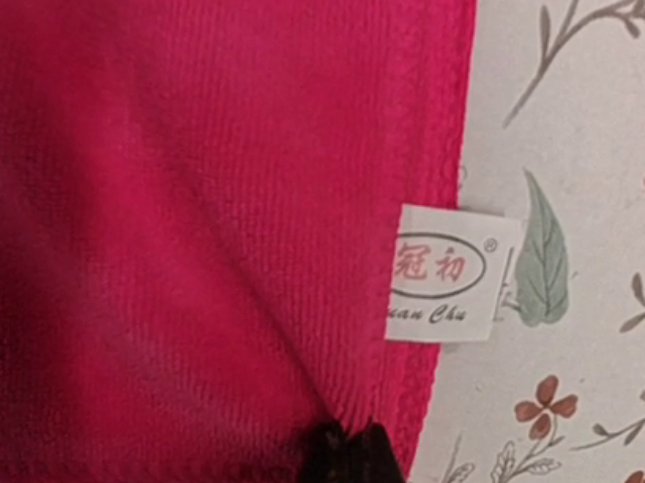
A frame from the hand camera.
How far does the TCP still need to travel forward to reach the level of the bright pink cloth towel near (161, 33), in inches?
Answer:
I'd say 0.9 in.
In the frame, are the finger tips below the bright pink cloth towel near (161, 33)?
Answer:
Yes.
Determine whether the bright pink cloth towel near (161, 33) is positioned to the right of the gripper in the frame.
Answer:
No.
